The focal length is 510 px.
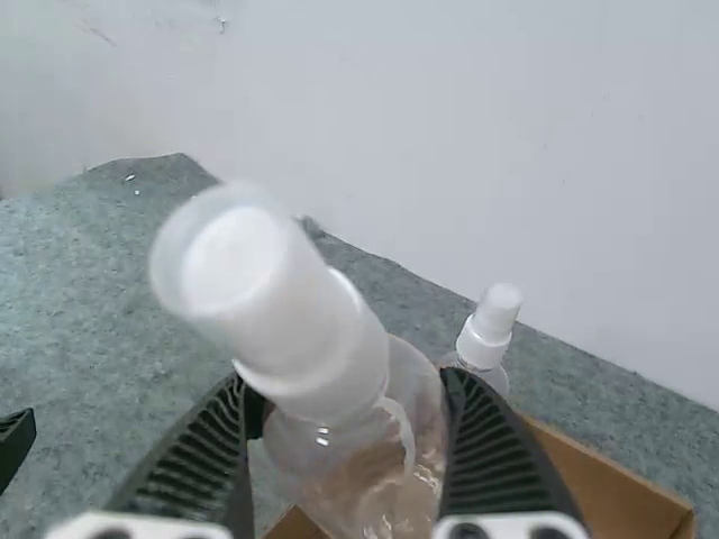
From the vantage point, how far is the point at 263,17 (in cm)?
48.5

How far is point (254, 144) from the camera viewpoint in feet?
1.86

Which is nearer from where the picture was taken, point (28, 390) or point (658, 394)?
point (28, 390)

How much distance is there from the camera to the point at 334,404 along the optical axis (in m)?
0.09

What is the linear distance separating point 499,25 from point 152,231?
1.247ft

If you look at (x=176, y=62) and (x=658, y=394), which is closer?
(x=658, y=394)

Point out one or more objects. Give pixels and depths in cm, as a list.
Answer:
- capped bottle (485, 328): 23.5 cm

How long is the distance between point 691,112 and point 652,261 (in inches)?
4.21

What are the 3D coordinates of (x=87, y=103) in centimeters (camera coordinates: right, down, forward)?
(-40.8, -23.9, 72.9)

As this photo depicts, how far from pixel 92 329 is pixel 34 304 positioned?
2.45 inches

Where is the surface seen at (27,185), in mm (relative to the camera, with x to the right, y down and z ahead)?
(-663, -163, 977)

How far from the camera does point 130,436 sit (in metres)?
0.32

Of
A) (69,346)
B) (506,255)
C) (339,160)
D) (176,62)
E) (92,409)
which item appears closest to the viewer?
(92,409)

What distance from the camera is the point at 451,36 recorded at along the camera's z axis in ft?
1.28

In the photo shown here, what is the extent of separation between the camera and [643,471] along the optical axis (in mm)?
334

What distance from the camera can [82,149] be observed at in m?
0.79

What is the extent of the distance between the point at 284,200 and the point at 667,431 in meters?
0.42

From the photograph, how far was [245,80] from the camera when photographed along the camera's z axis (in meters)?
0.53
